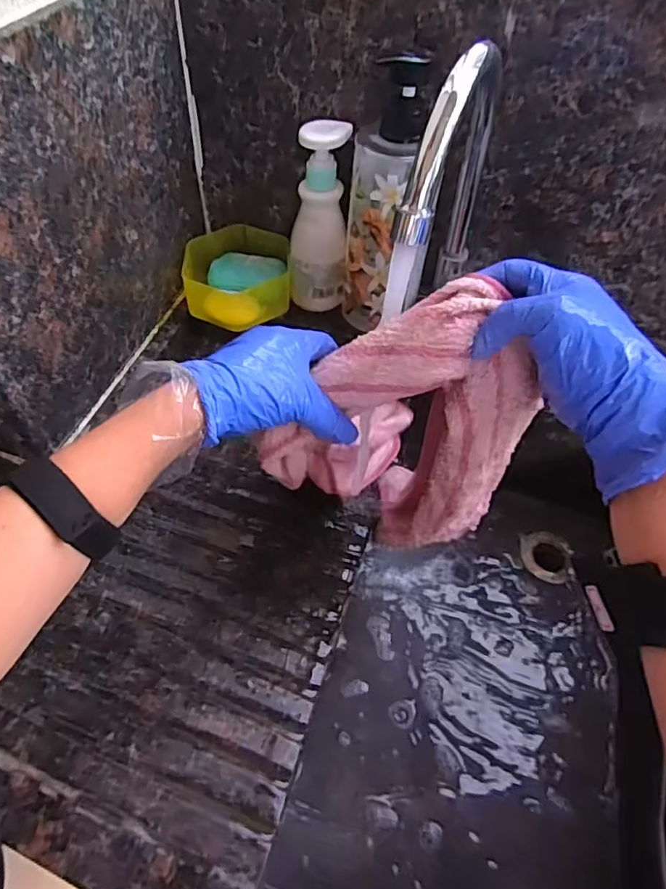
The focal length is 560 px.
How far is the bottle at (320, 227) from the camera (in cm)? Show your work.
Edges: (324, 119), (314, 312)
Physical size ≈ 18.7 cm
Apparent size = √((324 - 314)² + (312 - 119)²) = 193 px
Depth = focal length · physical size / apparent size = 560 · 18.7 / 193 = 54.3 cm
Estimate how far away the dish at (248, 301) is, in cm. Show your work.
Edges: (181, 278), (290, 278)
Physical size ≈ 11.9 cm
Apparent size = 290 - 181 = 109 px
Depth = focal length · physical size / apparent size = 560 · 11.9 / 109 = 61.1 cm
